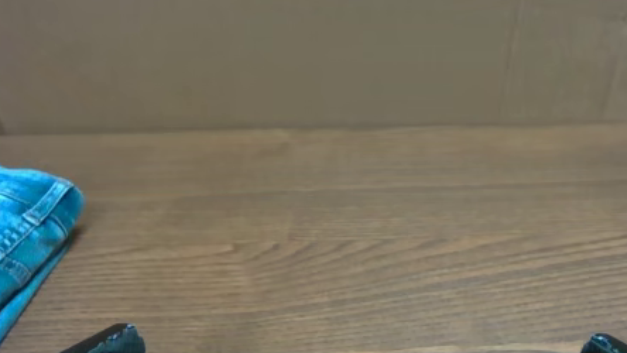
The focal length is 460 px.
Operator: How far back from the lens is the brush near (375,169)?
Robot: Brush not visible.
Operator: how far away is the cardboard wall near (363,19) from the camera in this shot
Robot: 55.3 cm.
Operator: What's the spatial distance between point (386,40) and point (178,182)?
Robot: 29.7 cm.
